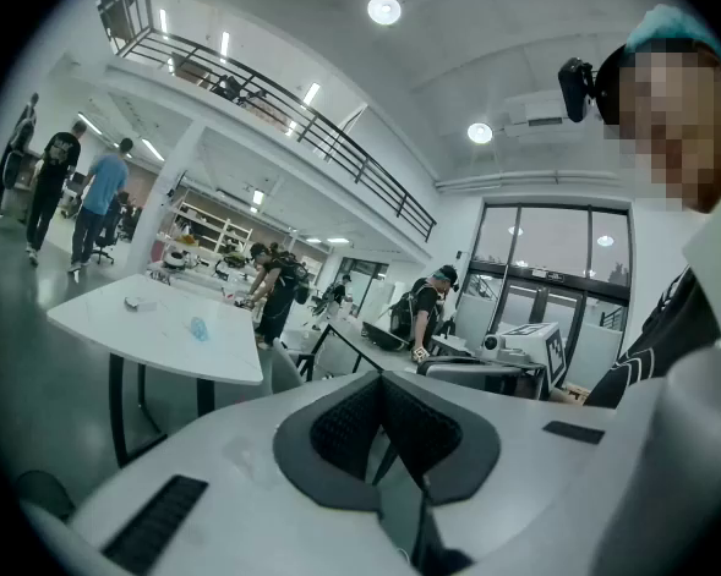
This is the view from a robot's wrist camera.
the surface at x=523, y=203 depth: 3269 millimetres
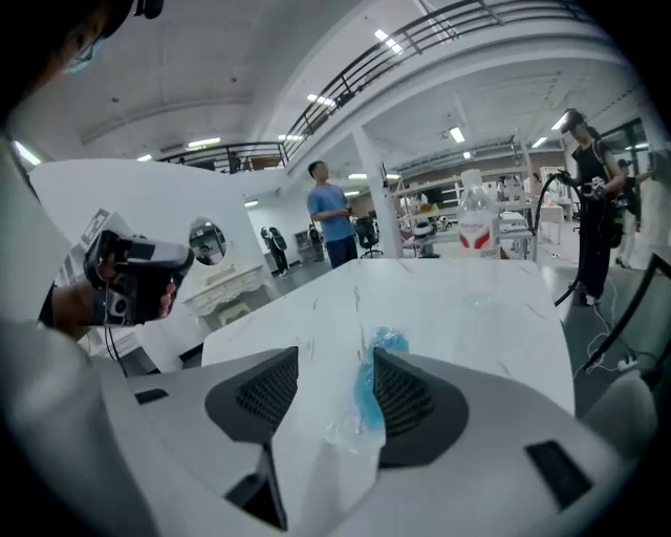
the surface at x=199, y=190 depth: 1534 millimetres
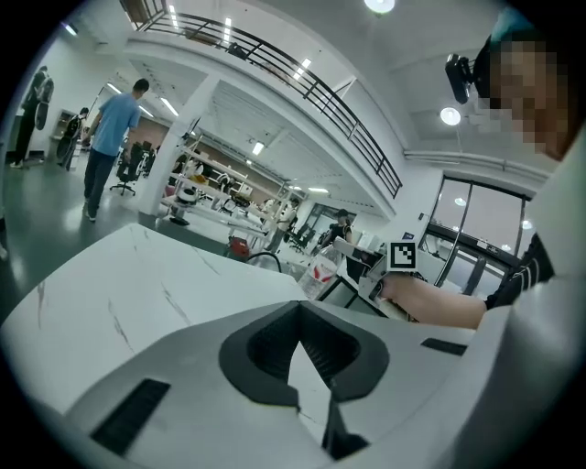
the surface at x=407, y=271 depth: 239 millimetres
